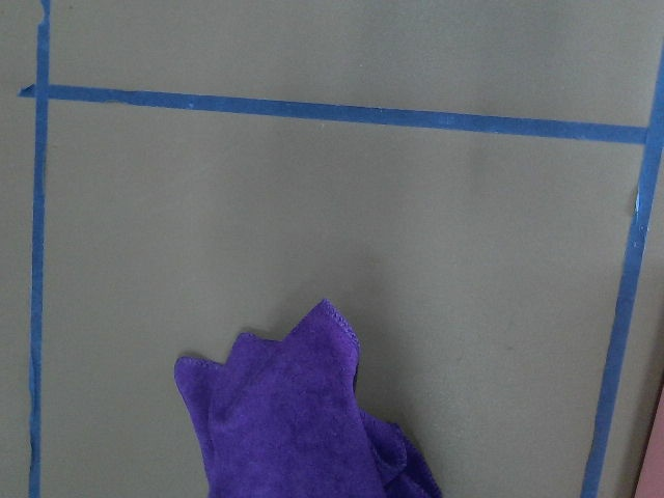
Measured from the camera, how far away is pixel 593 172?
285 mm

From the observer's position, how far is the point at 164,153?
328 millimetres

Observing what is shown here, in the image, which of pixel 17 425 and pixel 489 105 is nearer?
pixel 489 105

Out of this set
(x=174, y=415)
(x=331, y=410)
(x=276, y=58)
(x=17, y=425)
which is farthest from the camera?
(x=17, y=425)

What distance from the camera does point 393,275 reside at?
312 mm

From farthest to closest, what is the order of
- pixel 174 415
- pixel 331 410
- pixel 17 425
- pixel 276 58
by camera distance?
1. pixel 17 425
2. pixel 174 415
3. pixel 276 58
4. pixel 331 410

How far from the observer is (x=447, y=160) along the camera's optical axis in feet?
0.977

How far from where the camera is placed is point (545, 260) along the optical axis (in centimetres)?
29.6

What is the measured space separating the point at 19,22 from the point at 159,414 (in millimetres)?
296

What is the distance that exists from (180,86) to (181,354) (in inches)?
7.31

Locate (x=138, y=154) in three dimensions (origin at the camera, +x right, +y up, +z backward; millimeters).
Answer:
(-134, 64, -331)

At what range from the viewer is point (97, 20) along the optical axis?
1.062ft

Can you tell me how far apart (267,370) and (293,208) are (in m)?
0.105

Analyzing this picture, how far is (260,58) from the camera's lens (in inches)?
12.16

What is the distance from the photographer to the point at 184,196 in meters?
0.329

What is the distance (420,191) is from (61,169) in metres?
0.253

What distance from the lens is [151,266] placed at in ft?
1.114

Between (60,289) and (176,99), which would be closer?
(176,99)

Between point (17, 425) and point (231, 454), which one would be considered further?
point (17, 425)

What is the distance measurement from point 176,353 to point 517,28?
30.8cm

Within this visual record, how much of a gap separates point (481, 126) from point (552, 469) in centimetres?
22.5

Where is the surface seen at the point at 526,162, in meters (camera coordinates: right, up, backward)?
(0.117, 0.052, -0.290)

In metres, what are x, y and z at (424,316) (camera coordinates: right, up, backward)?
(0.060, -0.045, -0.312)
